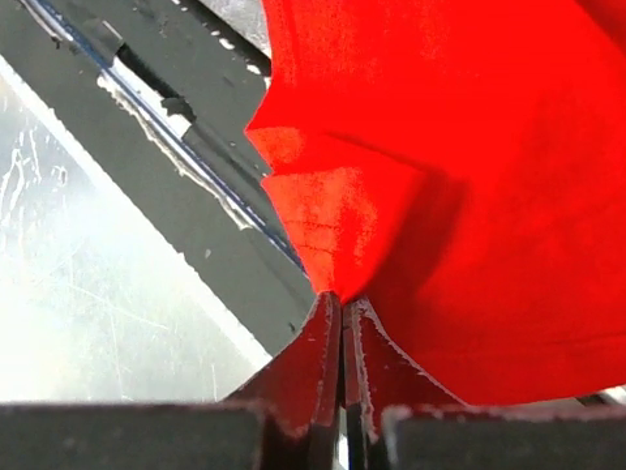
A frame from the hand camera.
Tell me the distance from the viewpoint to pixel 25,192. Tell me briefly.

Approximately 40.6 centimeters.

Which of pixel 268,9 and pixel 479,259 is the camera farther from? Answer in a sentence.

My answer is pixel 268,9.

Pixel 403,62 or pixel 613,302: which one is farther away from the camera? Tell me briefly.

Probably pixel 403,62.

